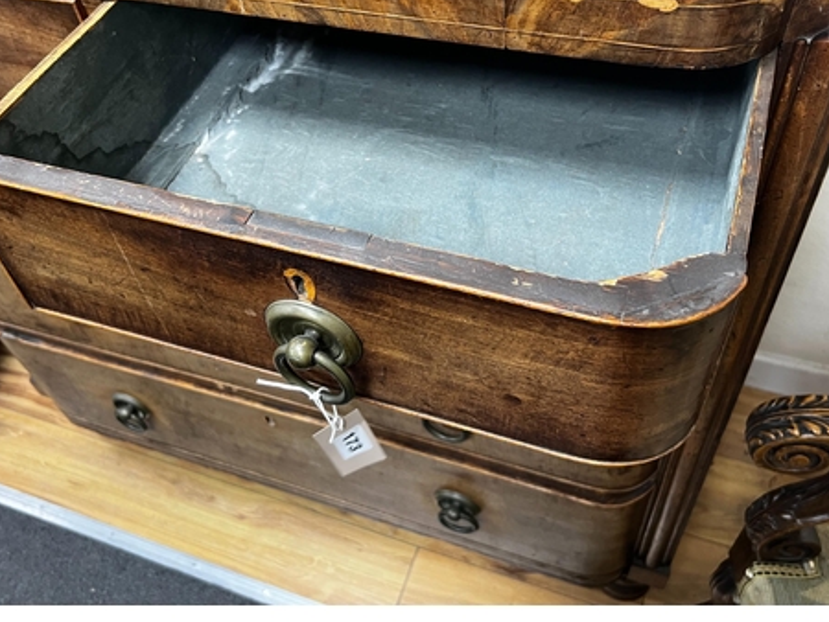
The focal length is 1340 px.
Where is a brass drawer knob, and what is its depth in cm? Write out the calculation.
Location: (314, 346)
Edge pixels: (275, 302), (354, 394)
Size in the image = sqrt((354 - 275)^2 + (394 - 302)^2) = 121 px
Real size: about 7.0 cm
Depth = focal length * real size / size in the image = 1340 * 7.0 / 121 = 77.5 cm
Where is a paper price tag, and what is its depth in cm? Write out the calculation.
Location: (350, 444)
Edge pixels: (314, 437), (384, 451)
Size in the image = sqrt((384 - 314)^2 + (451 - 437)^2) = 71 px
Real size: about 4.9 cm
Depth = focal length * real size / size in the image = 1340 * 4.9 / 71 = 92.5 cm
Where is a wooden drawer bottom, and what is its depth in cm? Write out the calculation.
Location: (367, 492)
Edge pixels: (2, 337), (627, 552)
Size in the image = sqrt((627 - 2)^2 + (552 - 337)^2) = 661 px
Real size: about 51.2 cm
Depth = focal length * real size / size in the image = 1340 * 51.2 / 661 = 103.8 cm
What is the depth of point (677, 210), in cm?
85.0
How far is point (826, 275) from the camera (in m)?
1.152
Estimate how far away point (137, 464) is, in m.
1.272
